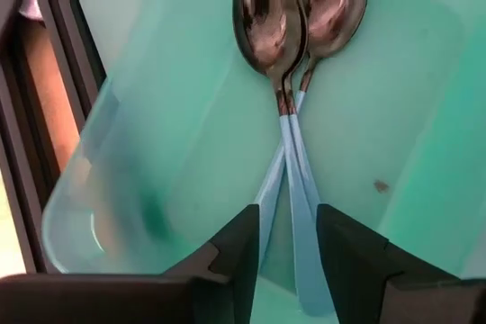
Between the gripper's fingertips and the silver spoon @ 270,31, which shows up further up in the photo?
the silver spoon @ 270,31
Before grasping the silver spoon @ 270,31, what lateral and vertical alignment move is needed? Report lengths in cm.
left by 0.5 cm, up by 6.9 cm
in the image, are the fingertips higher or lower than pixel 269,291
higher
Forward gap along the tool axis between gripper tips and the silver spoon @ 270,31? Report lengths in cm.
7.2 cm
